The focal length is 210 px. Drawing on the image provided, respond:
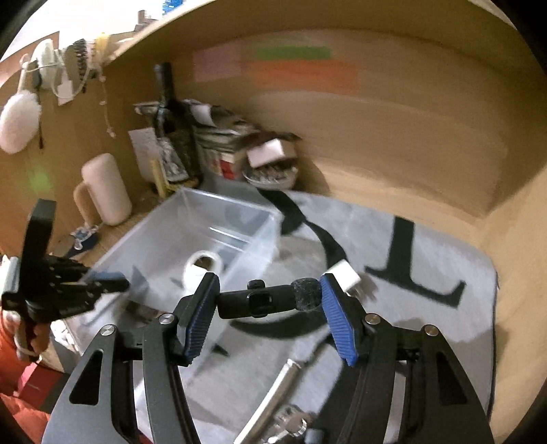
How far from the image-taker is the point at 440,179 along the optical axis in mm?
289

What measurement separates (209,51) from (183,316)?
0.531 m

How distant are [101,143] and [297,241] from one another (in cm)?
46.5

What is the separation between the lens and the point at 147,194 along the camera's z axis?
0.479 metres

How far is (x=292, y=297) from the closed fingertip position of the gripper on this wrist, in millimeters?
20

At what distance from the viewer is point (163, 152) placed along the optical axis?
1.059ft

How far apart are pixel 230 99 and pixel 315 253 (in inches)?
15.12

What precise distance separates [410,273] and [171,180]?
428 mm

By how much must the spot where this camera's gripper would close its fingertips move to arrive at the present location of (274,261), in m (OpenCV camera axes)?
(0.007, 0.010, 0.158)

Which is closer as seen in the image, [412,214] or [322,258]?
[322,258]

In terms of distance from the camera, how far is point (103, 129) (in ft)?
1.066

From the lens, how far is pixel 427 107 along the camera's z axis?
23.3cm

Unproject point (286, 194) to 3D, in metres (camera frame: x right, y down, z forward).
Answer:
(0.034, -0.059, 0.384)

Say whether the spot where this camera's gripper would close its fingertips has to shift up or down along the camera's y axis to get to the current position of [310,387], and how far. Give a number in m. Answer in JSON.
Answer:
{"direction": "down", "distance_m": 0.119}

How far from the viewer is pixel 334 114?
335 mm

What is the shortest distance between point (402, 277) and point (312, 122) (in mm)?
316

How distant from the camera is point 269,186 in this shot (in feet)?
1.257

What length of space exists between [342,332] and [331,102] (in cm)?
37.7

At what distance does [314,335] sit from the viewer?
0.202 metres

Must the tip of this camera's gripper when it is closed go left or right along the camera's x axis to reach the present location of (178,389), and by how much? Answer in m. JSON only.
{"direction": "left", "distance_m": 0.027}

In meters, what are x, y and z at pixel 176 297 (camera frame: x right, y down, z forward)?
(-0.118, 0.091, 0.244)

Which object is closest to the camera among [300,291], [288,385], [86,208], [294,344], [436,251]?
[300,291]

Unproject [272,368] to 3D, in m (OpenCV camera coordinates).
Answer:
(0.004, 0.141, 0.177)

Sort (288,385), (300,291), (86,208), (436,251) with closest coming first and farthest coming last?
(300,291), (288,385), (436,251), (86,208)

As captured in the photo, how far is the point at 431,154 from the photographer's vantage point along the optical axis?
0.909ft

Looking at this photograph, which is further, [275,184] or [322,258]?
[275,184]

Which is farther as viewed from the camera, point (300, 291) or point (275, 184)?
point (275, 184)
